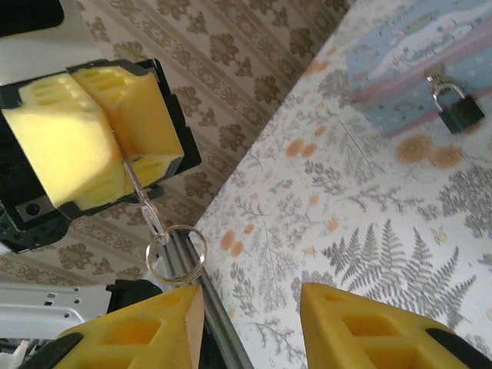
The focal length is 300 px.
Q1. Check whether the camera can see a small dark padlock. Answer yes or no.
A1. Yes

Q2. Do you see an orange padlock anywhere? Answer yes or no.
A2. No

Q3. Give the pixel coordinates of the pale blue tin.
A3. (415, 54)

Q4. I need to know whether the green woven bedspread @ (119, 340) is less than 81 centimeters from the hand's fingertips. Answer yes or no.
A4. The camera can't see the green woven bedspread from here.

